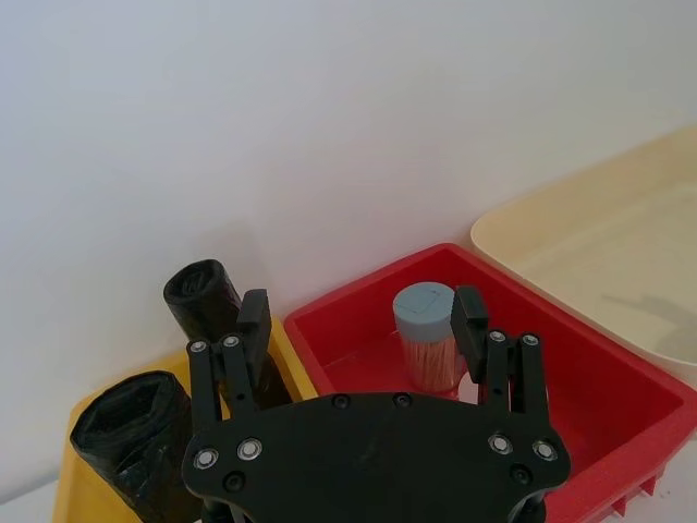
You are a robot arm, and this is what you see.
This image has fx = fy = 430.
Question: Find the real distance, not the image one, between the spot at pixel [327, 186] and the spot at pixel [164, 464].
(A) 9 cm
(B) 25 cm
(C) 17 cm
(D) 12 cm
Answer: B

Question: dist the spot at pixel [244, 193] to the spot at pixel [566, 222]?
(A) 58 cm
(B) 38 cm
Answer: B

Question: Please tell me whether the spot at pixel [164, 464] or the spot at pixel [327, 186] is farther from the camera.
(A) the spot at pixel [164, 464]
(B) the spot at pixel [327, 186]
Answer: B

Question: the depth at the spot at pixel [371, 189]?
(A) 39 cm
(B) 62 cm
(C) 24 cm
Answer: A

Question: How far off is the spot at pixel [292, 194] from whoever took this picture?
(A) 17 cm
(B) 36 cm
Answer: B

